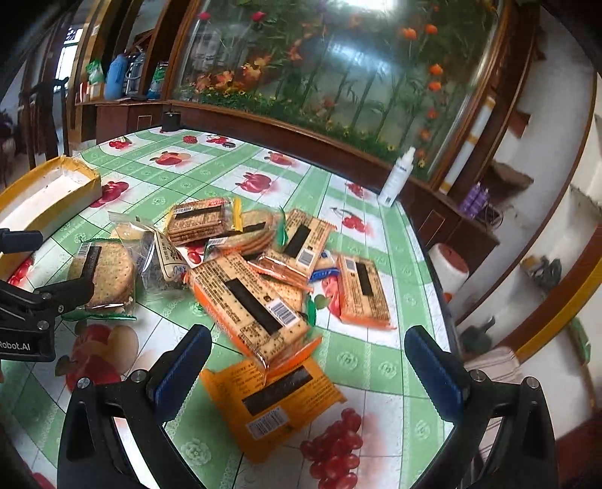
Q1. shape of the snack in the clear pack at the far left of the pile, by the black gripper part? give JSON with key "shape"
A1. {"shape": "round"}

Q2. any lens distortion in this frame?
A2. yes, strong wide-angle curving

Q3. Does the gap between the lens and pixel column 266, row 301 exceed 10 inches?
A3. Nope

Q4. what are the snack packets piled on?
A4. a table with a green and white fruit-print cover

Q5. What's the distance from my viewpoint to pixel column 399, row 331? A rough figure will do.
A5. 10 inches

Q6. Find the depth of the orange packet at column 275, row 399. A rough figure will do.
A6. 6 inches

Q7. How far away does pixel column 150, row 114 sit from the point where this was shot? A rough figure will do.
A7. 40 inches

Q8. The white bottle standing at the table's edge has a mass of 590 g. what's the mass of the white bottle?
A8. 590 g

